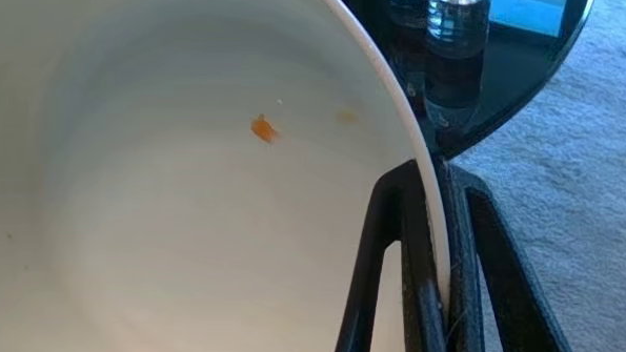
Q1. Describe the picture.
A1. A black gripper is at the rim of a large white bowl with a few food scraps in it, near a dark, shiny surface and a bluish-grey carpet.

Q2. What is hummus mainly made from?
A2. Chickpeas

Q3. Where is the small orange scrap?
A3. The orange scrap is inside the white bowl.

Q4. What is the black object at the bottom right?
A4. A two-fingered gripper

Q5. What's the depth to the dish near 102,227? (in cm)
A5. 17.3

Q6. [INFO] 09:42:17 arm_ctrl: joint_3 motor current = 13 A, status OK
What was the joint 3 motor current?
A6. The joint 3 motor current was 13 A.

